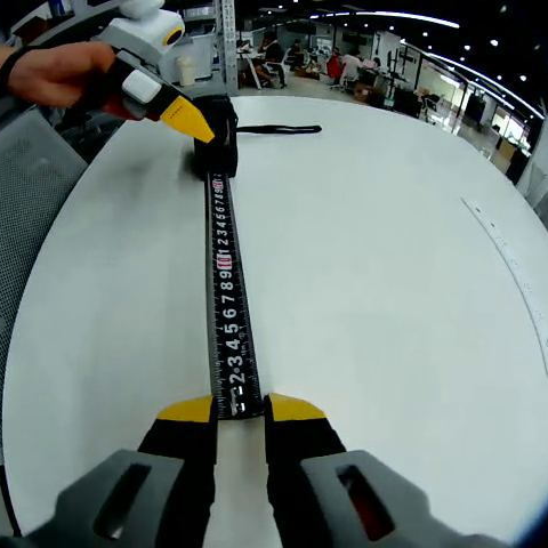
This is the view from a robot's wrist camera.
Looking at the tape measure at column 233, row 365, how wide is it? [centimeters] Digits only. 2.3
